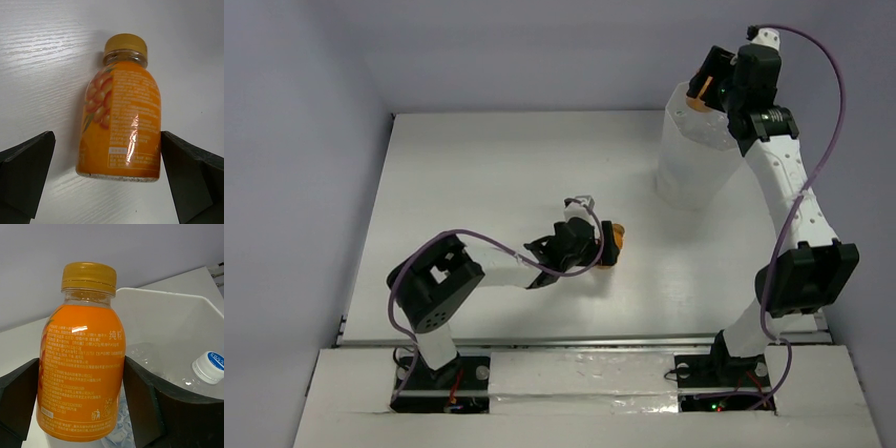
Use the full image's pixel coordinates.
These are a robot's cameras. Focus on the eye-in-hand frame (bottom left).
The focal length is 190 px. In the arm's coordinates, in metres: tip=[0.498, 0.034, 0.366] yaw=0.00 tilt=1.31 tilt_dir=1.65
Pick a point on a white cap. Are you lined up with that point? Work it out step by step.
White cap: at (212, 366)
Going straight down, the gripper lands at: (81, 361)
Offset right in the image ≈ 0.116 m
Offset up in the image ≈ 0.006 m, ignoring height (the point only appears below the landing spot because of the viewpoint)
Image right, in the arm's axes = (cos(yaw), sin(yaw)) = (cos(0.00), sin(0.00)) = (1.000, 0.000)
Image up, in the arm's axes = (-sin(yaw), cos(yaw)) = (0.000, 1.000)
Move = offset right × image right + offset up × image up = 0.116 × (1.000, 0.000) + 0.006 × (0.000, 1.000) = (0.116, 0.006) m
Goal = tip + move = (0.498, 0.034) + (0.116, 0.006) = (0.614, 0.040) m
Length of the move = √(0.116² + 0.006²) = 0.116 m
Lined up (within 0.02 m)? 0.116 ≥ 0.02, so no
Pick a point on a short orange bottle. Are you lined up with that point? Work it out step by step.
Short orange bottle: at (82, 360)
Going straight down, the gripper lands at: (81, 361)
Offset right in the image ≈ 0.014 m
Offset up in the image ≈ -0.011 m
Image right, in the arm's axes = (cos(yaw), sin(yaw)) = (cos(0.00), sin(0.00)) = (1.000, 0.000)
Image up, in the arm's axes = (-sin(yaw), cos(yaw)) = (0.000, 1.000)
Move = offset right × image right + offset up × image up = 0.014 × (1.000, 0.000) + (-0.011) × (0.000, 1.000) = (0.014, -0.011) m
Goal = tip + move = (0.498, 0.034) + (0.014, -0.011) = (0.512, 0.023) m
Length of the move = √(0.014² + (-0.011)²) = 0.018 m
Lined up (within 0.02 m)? 0.018 < 0.02, so yes
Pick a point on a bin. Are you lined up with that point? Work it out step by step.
Bin: at (180, 301)
Going straight down, the gripper lands at: (81, 361)
Offset right in the image ≈ 0.095 m
Offset up in the image ≈ 0.074 m
Image right, in the arm's axes = (cos(yaw), sin(yaw)) = (cos(0.00), sin(0.00)) = (1.000, 0.000)
Image up, in the arm's axes = (-sin(yaw), cos(yaw)) = (0.000, 1.000)
Move = offset right × image right + offset up × image up = 0.095 × (1.000, 0.000) + 0.074 × (0.000, 1.000) = (0.095, 0.074) m
Goal = tip + move = (0.498, 0.034) + (0.095, 0.074) = (0.593, 0.108) m
Length of the move = √(0.095² + 0.074²) = 0.120 m
Lined up (within 0.02 m)? 0.120 ≥ 0.02, so no
